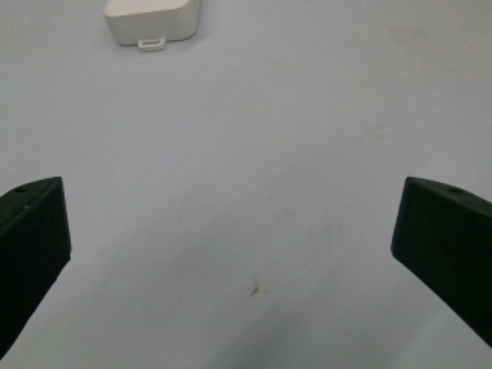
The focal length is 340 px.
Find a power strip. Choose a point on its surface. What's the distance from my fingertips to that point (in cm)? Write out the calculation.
Where the fingertips would meet: pixel (234, 206), depth ≈ 11.4 cm
Power strip: pixel (151, 22), depth ≈ 25.1 cm
Ahead = object depth - fingertip depth = 25.1 - 11.4 = 13.7 cm
Right of the fingertips ≈ -5.1 cm
Down from the fingertips ≈ -13.0 cm
Straight-line distance = √(ahead² + right² + down²) = √(13.7² + (-5.1)² + (-13.0)²) = 19.6 cm
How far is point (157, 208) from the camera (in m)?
0.191
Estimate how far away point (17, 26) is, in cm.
32.3
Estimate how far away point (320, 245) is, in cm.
16.5
